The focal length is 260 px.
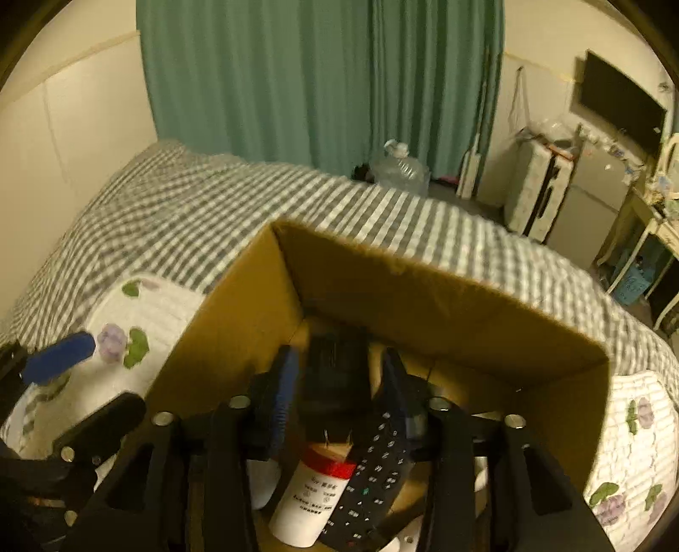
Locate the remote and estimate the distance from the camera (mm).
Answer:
(373, 471), 144 mm

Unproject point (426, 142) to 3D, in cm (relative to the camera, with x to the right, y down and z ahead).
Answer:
(66.5, -109.2, 171.1)

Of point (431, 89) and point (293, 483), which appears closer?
point (293, 483)

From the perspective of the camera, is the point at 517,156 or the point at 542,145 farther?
the point at 517,156

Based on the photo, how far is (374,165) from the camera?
135.4 centimetres

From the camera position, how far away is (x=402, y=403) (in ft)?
0.247

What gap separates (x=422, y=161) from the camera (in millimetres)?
1835

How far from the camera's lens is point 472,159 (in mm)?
1563

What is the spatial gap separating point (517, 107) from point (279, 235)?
190.1cm

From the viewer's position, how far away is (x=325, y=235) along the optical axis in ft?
0.446

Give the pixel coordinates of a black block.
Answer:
(335, 365)

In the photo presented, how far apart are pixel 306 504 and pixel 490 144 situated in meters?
2.018

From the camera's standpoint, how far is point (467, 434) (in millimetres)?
58

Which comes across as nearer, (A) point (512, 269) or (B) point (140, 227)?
(A) point (512, 269)

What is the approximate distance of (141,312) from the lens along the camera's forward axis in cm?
22.0

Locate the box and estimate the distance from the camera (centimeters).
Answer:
[445,297], 13.0 centimeters

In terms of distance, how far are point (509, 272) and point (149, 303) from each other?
385mm

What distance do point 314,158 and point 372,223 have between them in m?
1.306

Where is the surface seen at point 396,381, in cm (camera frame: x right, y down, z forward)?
(2.0, 3.4, 8.6)

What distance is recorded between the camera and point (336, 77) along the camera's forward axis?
3.956 ft
